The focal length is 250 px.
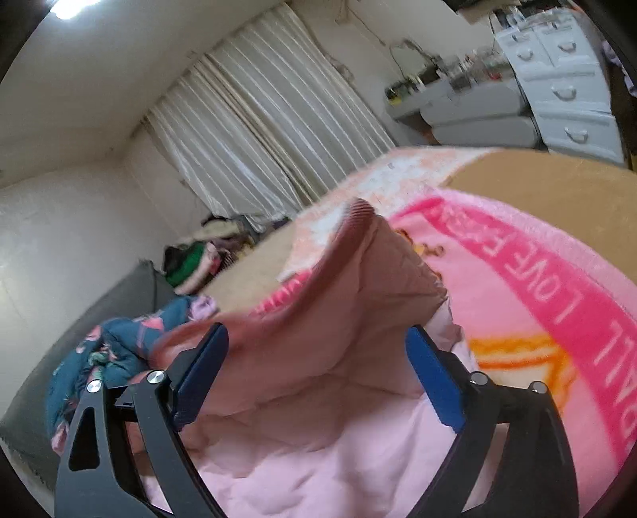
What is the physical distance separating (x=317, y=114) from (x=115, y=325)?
2551mm

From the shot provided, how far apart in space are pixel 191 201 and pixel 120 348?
2384mm

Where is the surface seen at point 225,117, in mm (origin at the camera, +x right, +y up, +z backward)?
(-1009, 1586, -2225)

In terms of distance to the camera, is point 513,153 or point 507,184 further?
point 513,153

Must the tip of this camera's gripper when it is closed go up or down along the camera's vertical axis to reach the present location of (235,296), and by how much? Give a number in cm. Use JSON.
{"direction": "down", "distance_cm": 12.4}

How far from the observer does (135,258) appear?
203.9 cm

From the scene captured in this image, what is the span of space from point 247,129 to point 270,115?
0.943ft

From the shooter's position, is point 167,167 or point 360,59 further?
point 167,167

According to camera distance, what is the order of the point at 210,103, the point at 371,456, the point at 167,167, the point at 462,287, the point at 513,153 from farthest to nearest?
the point at 167,167 > the point at 210,103 > the point at 513,153 > the point at 462,287 > the point at 371,456

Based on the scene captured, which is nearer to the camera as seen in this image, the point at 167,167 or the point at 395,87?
the point at 395,87

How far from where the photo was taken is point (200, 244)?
216.3 centimetres

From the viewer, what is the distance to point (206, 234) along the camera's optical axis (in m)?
2.29

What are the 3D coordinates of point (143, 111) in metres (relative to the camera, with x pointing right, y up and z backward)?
(-2.122, 1.840, -2.006)

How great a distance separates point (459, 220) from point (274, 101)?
2550 millimetres

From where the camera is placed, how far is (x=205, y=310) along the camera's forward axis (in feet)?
3.41

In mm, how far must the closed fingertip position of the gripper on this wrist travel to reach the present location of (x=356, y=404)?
114

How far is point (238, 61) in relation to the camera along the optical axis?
6.378ft

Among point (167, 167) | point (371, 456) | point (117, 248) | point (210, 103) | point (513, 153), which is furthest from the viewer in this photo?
point (167, 167)

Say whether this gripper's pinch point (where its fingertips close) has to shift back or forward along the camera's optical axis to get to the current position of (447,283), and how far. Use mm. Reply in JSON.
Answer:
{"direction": "forward", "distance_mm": 177}

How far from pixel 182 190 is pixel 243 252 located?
124.7cm

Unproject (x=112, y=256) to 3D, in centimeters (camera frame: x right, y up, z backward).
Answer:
(-199.9, 5.1, -177.3)

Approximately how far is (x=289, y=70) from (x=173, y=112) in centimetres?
144.3

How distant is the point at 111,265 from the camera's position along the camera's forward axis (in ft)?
5.62

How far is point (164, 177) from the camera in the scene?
2.55m

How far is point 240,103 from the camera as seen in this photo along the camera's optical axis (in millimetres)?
2157

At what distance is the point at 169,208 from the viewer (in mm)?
2703

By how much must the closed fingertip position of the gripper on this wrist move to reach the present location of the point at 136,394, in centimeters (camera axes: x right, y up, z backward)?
(-5.8, -0.6, 7.6)
